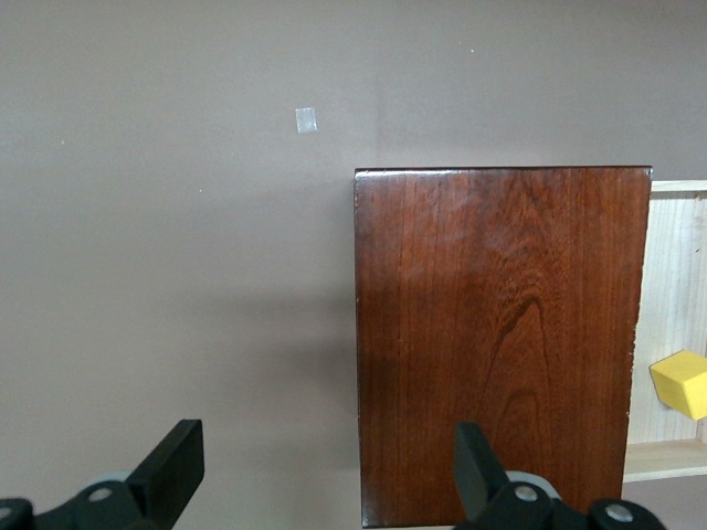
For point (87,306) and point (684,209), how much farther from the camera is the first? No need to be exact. ~4 inches.
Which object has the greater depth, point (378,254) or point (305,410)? Point (305,410).
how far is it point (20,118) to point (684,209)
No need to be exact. ~32 inches.
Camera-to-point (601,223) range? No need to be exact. ~15 inches.
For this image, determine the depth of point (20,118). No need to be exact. ~21 inches.
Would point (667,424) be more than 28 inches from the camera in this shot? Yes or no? No.
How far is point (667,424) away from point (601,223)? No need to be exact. ~13 inches.
